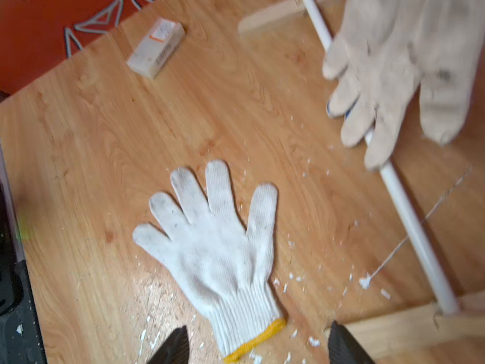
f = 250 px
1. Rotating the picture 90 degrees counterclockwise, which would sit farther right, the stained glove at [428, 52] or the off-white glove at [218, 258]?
The off-white glove
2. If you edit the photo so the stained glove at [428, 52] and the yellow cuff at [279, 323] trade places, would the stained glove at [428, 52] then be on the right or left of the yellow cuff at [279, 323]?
Left
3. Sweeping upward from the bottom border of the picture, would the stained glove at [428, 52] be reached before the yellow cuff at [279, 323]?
No
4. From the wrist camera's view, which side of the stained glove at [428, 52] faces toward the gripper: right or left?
Left
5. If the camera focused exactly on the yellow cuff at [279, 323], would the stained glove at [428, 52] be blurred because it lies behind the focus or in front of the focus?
In front of the focus
